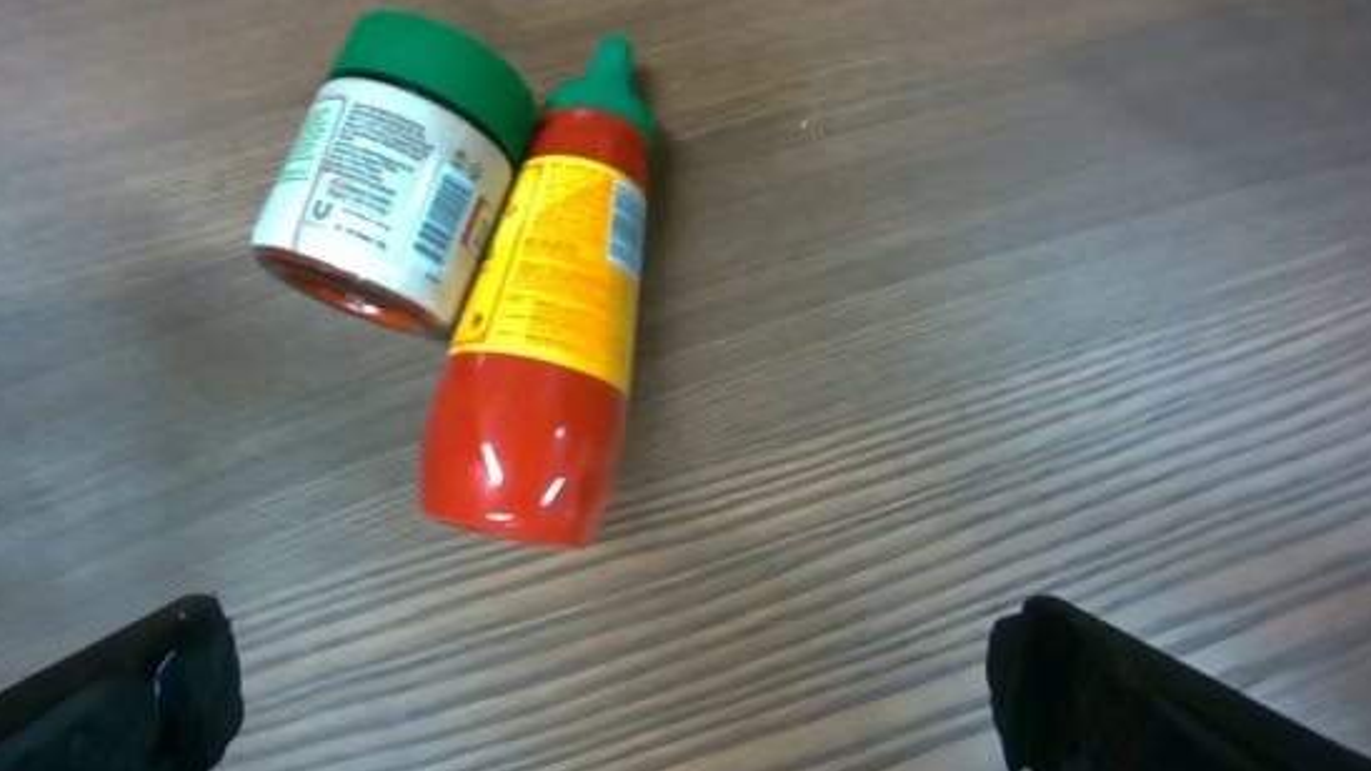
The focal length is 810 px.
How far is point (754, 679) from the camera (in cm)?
28.2
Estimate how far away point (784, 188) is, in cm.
31.6
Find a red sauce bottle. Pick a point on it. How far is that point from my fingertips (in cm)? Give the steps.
Where the fingertips would meet: pixel (618, 639), depth ≈ 9.5 cm
Red sauce bottle: pixel (529, 411), depth ≈ 23.2 cm
Forward = object depth - fingertip depth = 23.2 - 9.5 = 13.7 cm
Right of the fingertips ≈ -2.7 cm
Down from the fingertips ≈ -1.7 cm
Distance = √(forward² + right² + down²) = √(13.7² + (-2.7)² + (-1.7)²) = 14.1 cm
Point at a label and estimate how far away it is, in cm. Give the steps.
Pixel: (551, 311)
Edge pixels: (492, 251), (636, 282)
Span in the image = √((636 - 492)² + (282 - 251)²) = 147 px
Physical span ≈ 4.6 cm
Depth = focal length · physical span / span in the image = 810 · 4.6 / 147 = 25.3 cm
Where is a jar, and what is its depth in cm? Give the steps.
Pixel: (384, 209)
Edge pixels: (302, 128), (498, 212)
Span in the image = √((498 - 302)² + (212 - 128)²) = 213 px
Physical span ≈ 6.2 cm
Depth = focal length · physical span / span in the image = 810 · 6.2 / 213 = 23.6 cm
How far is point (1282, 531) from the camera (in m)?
0.315
